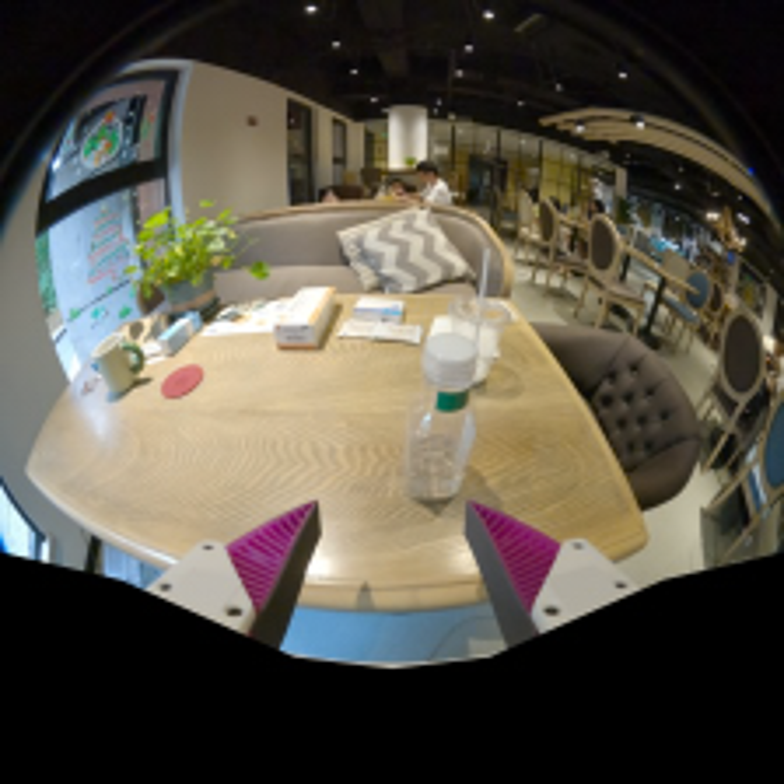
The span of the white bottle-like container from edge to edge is five centimetres.
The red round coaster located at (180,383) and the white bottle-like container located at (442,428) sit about forty-five centimetres from each other.
